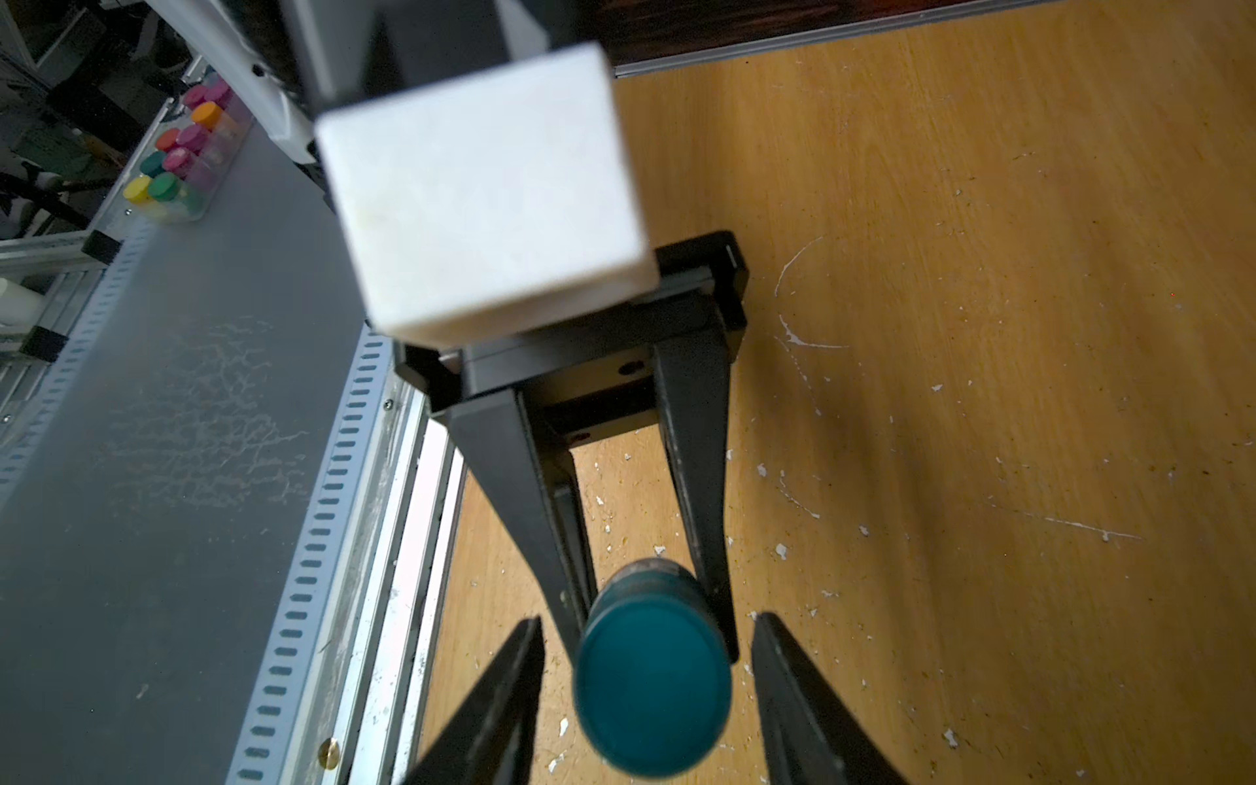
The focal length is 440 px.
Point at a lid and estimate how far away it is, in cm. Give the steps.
Location: (652, 685)
Endpoints: (574, 684), (731, 684)
Apparent span = 731 − 574 = 157 px
True span ≈ 3.1 cm
Depth = focal length × true span / apparent span = 440 × 3.1 / 157 = 8.7 cm
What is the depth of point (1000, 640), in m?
0.245
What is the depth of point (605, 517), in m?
0.313
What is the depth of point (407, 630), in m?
0.312
